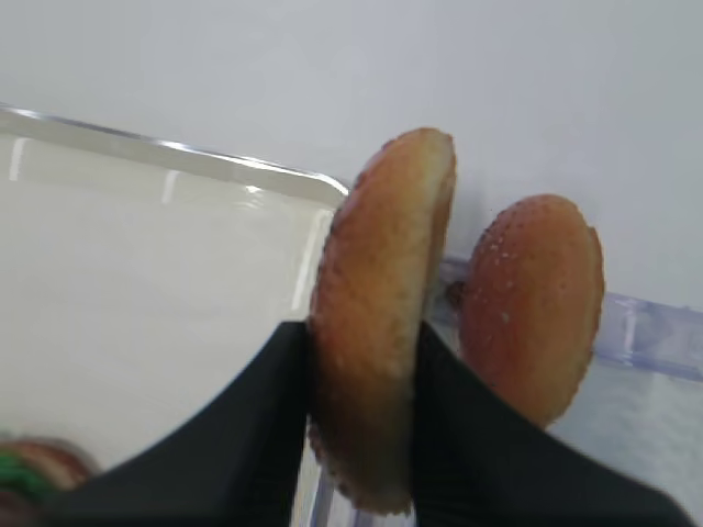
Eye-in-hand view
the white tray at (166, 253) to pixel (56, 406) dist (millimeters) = 97
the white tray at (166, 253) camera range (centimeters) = 28.2
